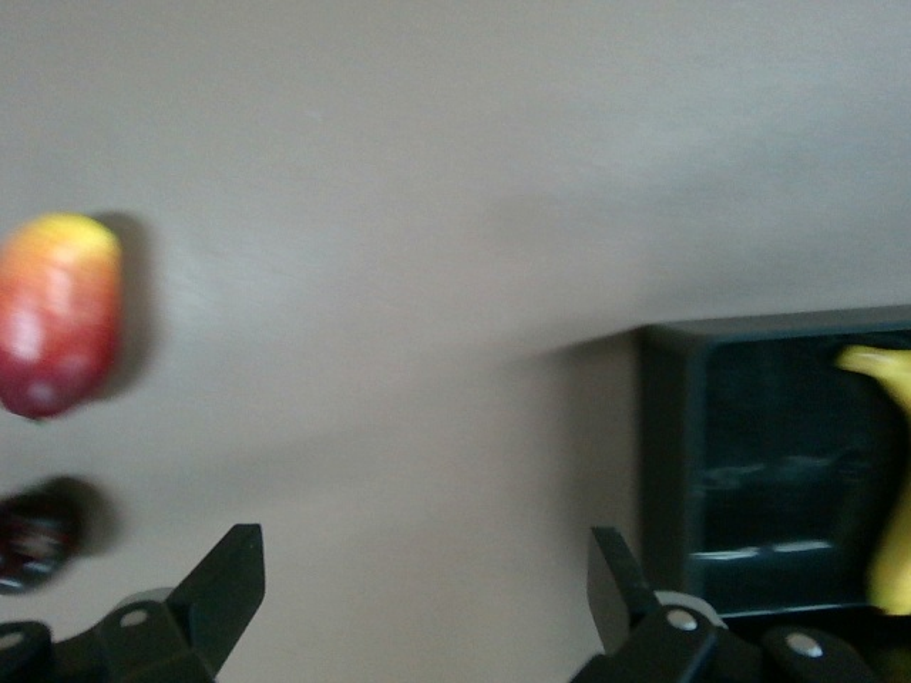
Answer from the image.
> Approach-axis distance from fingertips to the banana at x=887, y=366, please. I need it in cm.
18.8 centimeters.
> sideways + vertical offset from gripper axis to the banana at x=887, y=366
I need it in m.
Shift 0.282 meters to the right and 0.034 meters up.
